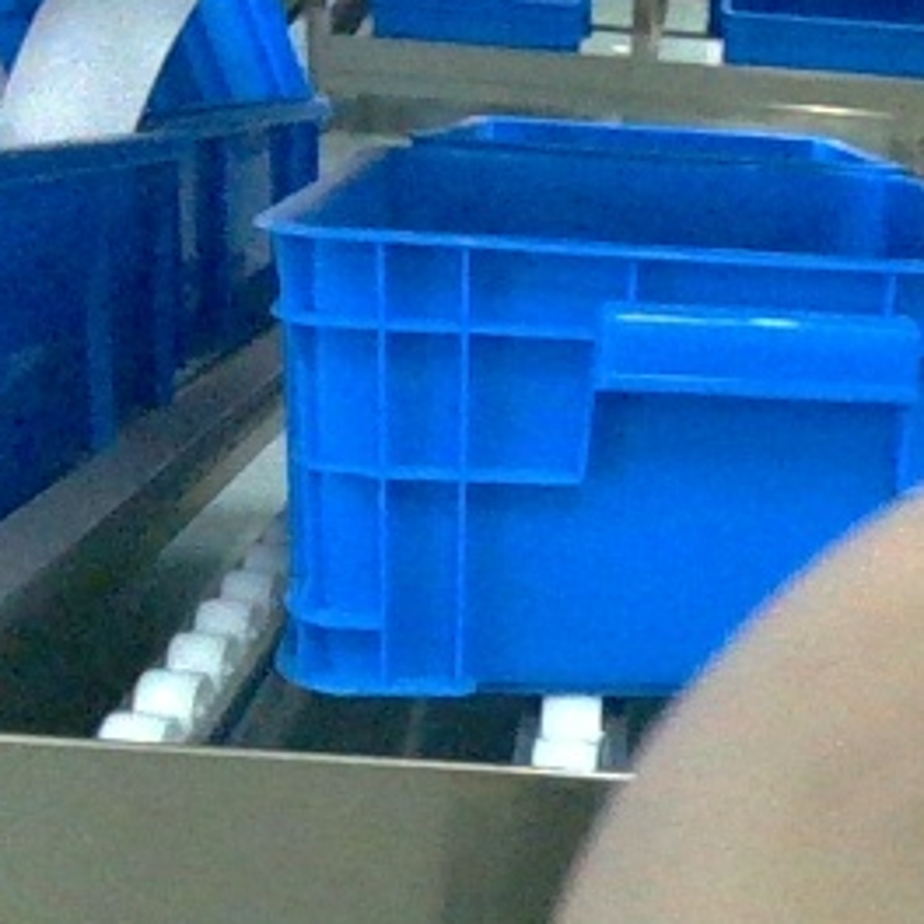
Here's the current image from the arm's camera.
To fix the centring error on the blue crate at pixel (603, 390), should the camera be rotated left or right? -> right
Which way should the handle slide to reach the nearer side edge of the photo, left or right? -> right
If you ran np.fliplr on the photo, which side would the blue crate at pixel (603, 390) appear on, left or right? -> left
